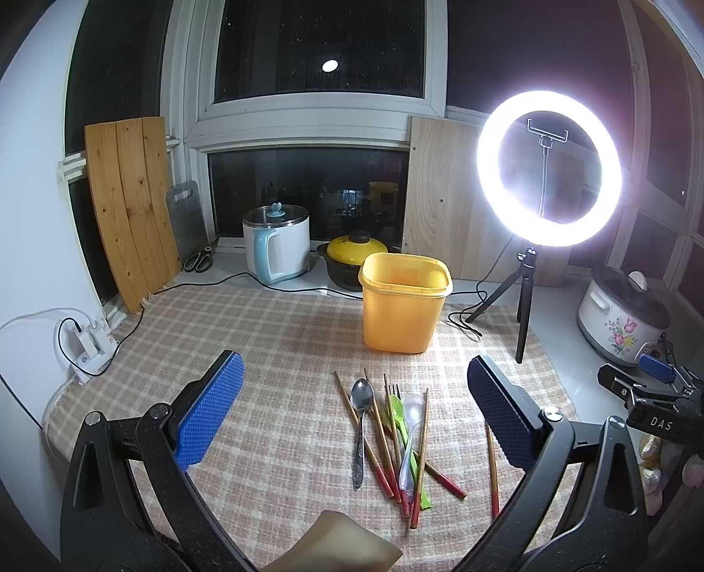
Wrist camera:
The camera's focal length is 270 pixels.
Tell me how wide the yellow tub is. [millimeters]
125
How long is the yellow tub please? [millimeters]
175
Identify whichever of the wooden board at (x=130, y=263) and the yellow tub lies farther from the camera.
wooden board
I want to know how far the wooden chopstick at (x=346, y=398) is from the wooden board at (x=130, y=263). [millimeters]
567
